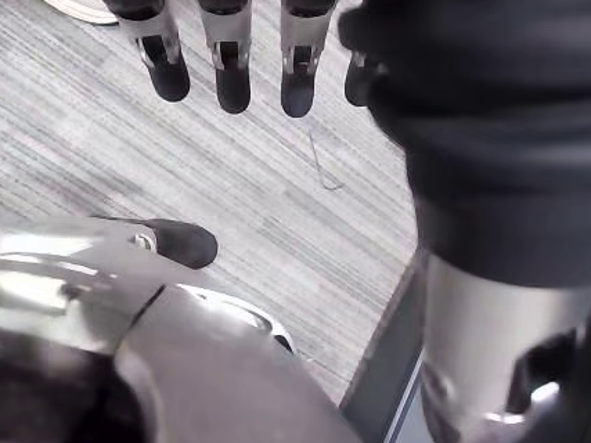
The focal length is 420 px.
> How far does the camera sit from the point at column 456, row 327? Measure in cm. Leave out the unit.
8.3
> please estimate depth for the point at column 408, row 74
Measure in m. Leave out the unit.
0.062
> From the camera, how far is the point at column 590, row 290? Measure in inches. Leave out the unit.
3.0
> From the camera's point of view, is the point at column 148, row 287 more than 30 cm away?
No
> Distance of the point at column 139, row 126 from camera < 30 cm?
No
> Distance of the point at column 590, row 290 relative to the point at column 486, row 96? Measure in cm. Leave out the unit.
4.2
